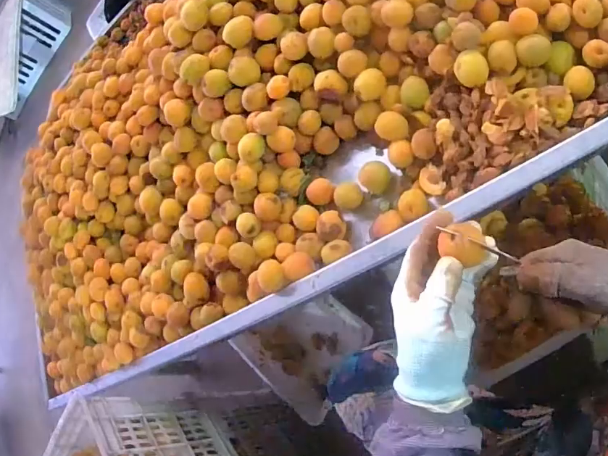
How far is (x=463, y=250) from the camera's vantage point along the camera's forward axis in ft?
1.09

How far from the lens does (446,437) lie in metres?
0.32

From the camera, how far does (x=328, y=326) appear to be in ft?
3.31

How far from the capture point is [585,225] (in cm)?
62.1

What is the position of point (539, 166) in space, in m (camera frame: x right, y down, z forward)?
(0.232, -0.059, 0.395)

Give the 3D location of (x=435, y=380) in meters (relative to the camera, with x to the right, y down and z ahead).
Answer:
(0.101, 0.127, 0.338)

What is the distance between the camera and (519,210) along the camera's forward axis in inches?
28.06

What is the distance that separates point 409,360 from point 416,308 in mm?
43

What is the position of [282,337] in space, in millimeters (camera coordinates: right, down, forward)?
(-62, 268, 1077)

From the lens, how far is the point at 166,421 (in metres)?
0.78

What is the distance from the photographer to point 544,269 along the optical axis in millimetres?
301

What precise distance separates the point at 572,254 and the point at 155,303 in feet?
2.05

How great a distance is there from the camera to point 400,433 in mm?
341

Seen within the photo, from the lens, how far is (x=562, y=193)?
2.202 feet
